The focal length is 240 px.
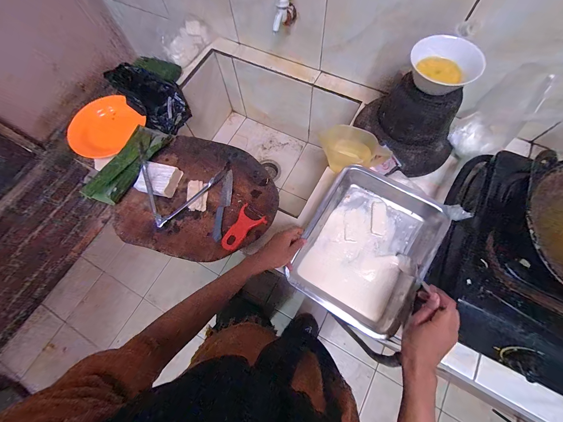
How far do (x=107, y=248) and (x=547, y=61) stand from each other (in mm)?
1819

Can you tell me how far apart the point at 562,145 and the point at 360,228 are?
513mm

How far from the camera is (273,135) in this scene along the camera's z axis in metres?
1.012

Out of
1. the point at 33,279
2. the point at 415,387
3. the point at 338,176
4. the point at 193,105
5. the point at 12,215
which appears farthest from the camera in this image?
the point at 33,279

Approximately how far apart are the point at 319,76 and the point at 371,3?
22.4cm

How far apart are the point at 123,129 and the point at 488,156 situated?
3.159ft

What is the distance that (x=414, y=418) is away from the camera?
33.3 centimetres

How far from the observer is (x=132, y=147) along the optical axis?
0.618 metres

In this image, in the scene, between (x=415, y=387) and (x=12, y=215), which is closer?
(x=415, y=387)

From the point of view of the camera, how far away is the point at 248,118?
40.85 inches

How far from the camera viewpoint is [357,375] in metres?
1.085

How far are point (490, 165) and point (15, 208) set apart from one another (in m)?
1.651

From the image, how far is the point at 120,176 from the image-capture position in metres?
0.573

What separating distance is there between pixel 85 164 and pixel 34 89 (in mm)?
568

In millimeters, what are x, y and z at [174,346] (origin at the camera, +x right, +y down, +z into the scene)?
(-165, 210, 372)

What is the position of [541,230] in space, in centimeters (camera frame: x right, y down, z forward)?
(43.8, 3.3, 40.4)

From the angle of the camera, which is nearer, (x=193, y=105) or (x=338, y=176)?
(x=338, y=176)

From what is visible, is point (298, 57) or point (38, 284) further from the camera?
point (38, 284)

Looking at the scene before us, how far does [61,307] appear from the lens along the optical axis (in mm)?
1240

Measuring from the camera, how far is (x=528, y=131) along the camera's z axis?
0.588 m

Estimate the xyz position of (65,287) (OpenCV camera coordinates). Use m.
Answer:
(-1.132, 0.400, 1.255)

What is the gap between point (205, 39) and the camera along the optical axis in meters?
0.804

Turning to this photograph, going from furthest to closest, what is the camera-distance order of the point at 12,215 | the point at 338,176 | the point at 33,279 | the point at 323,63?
1. the point at 33,279
2. the point at 12,215
3. the point at 323,63
4. the point at 338,176
